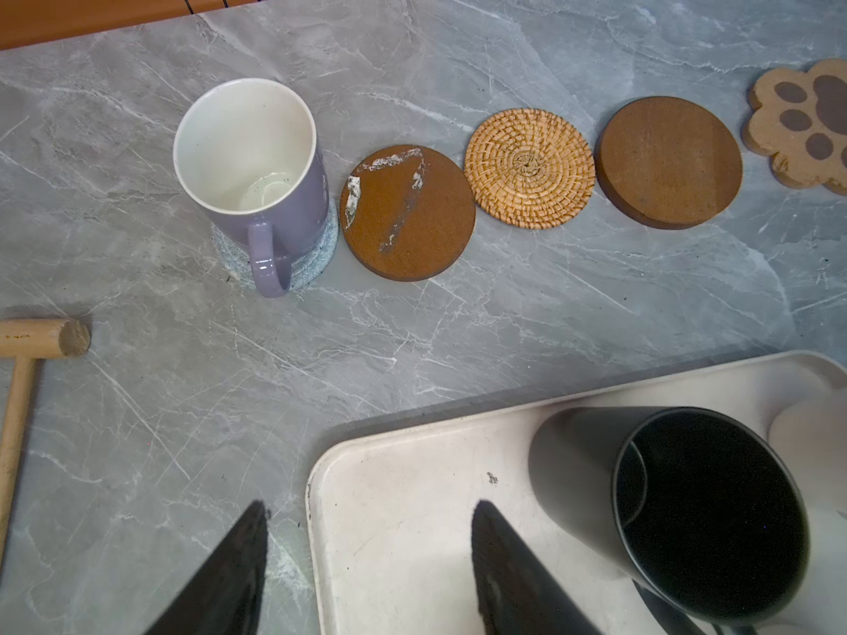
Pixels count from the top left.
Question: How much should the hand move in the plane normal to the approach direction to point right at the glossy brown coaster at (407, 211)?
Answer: Right by 2.7 cm and up by 2.7 cm.

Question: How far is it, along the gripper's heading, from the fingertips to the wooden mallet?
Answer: 16.5 cm.

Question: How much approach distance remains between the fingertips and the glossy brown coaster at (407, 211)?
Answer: 23.2 cm.

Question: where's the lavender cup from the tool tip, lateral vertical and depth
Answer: Left by 9.4 cm, up by 6.9 cm and forward by 22.8 cm.

